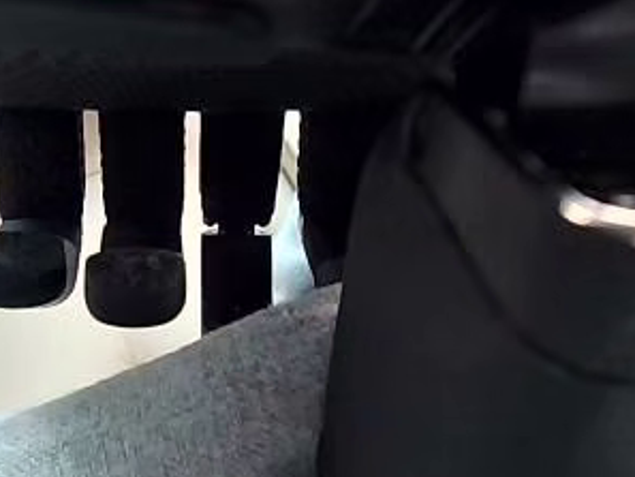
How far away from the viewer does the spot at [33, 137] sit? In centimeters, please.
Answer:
Approx. 11.2 cm.
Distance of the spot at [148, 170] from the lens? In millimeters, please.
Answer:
Approx. 121 mm.
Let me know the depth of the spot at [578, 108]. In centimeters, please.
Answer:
Approx. 5.6 cm.
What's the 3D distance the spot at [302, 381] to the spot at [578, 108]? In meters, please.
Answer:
Approx. 0.046 m.
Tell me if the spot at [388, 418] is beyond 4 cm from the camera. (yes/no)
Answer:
Yes.
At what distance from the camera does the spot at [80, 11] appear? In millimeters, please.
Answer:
Approx. 54 mm.
